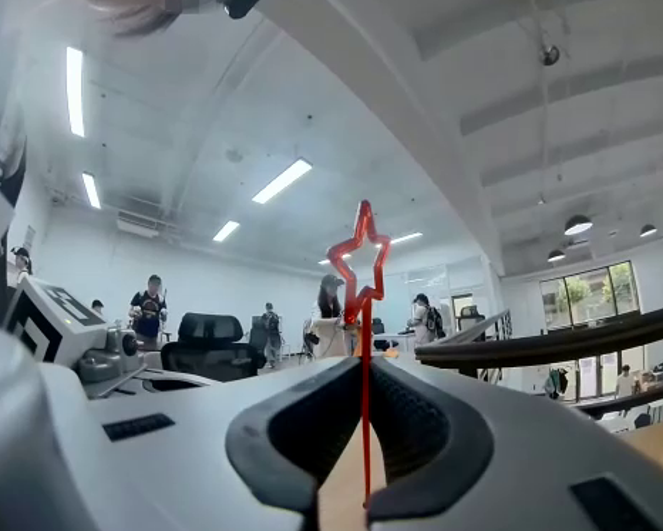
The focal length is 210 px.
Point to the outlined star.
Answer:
[359,262]

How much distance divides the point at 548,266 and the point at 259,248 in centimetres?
935.6

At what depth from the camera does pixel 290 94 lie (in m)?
2.324

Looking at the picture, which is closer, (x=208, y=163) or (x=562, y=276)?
(x=208, y=163)

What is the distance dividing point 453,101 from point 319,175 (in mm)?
2665

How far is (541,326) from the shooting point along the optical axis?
4.892 metres

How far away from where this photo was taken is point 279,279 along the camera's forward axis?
23.927 ft

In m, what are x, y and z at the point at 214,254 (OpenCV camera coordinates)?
(-3.353, -0.293, 5.955)

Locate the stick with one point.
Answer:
(366,449)

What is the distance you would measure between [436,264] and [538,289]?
12.891 ft

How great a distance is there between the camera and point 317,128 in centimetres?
290.7

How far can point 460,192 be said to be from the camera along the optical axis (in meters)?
1.798

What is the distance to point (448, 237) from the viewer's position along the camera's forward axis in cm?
540.5

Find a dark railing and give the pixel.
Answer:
(656, 318)

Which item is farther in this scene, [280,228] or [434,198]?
[280,228]

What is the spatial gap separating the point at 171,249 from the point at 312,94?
209.31 inches

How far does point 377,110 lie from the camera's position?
100.4 cm

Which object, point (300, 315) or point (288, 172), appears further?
point (300, 315)

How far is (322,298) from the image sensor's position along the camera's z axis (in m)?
2.330

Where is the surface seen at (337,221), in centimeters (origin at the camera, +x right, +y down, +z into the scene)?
(16.0, -121.3, 587.6)
